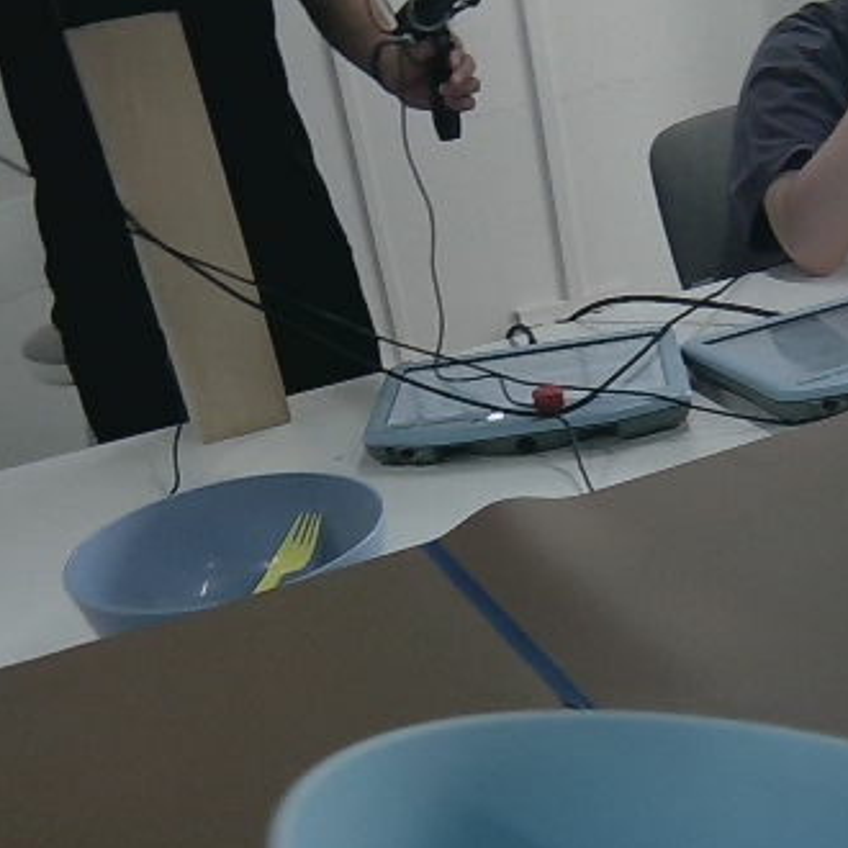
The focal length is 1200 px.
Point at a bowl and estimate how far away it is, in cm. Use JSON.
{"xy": [191, 551], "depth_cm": 79.1}
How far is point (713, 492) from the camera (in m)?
0.676
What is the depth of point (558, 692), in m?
0.512
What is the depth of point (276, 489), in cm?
81.2
